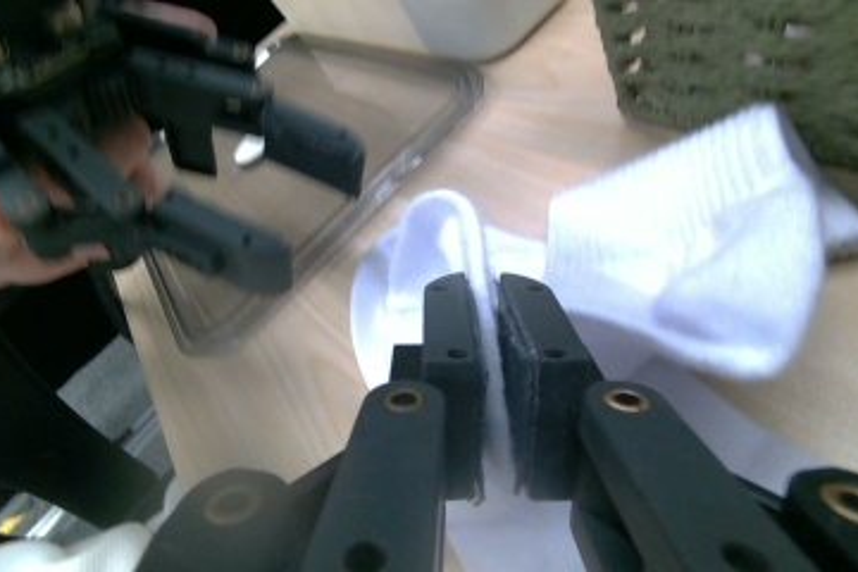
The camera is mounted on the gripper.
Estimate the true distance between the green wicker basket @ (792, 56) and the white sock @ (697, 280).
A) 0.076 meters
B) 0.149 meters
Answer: A
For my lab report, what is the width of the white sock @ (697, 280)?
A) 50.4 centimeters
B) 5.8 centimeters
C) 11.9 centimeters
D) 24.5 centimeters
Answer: B
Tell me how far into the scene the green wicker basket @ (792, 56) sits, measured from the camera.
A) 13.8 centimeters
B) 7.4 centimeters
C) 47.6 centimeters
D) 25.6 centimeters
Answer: A
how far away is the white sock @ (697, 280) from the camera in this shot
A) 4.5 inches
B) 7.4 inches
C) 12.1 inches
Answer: A
